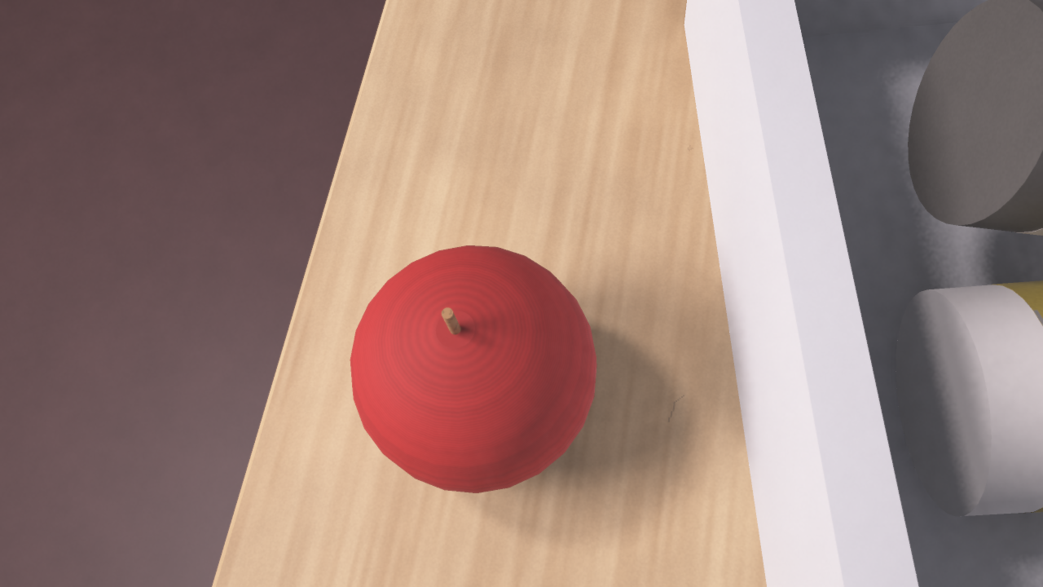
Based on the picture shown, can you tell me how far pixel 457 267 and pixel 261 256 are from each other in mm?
1021

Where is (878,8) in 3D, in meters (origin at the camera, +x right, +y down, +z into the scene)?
(0.111, -0.088, 0.263)

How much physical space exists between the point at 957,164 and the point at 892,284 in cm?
5.7

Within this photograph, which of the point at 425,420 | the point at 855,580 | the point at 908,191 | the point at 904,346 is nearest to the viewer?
the point at 855,580

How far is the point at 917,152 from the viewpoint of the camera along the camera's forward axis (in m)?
0.206

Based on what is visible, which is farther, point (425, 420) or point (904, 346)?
point (904, 346)

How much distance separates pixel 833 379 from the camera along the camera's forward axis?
0.159m

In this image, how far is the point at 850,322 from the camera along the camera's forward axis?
16.3 cm

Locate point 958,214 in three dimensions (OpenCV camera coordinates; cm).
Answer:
(9.7, -1.8, 18.8)

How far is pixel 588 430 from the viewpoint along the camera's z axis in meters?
0.236

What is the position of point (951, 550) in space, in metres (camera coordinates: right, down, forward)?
(0.107, 0.064, 0.212)

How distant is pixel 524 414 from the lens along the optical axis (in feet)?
0.622

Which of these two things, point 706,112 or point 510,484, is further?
point 706,112

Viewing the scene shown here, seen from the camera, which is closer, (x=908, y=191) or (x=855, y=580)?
(x=855, y=580)

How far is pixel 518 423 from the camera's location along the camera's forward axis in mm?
190

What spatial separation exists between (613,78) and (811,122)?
109mm

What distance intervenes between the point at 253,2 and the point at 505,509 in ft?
4.227

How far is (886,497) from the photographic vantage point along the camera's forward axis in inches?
5.92

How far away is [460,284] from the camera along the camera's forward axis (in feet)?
0.641

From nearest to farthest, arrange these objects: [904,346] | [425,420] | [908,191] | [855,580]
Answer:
[855,580]
[425,420]
[904,346]
[908,191]

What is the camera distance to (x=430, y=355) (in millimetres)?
189

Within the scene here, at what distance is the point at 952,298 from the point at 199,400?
104.3 cm

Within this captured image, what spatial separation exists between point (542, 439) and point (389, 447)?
3.6 centimetres
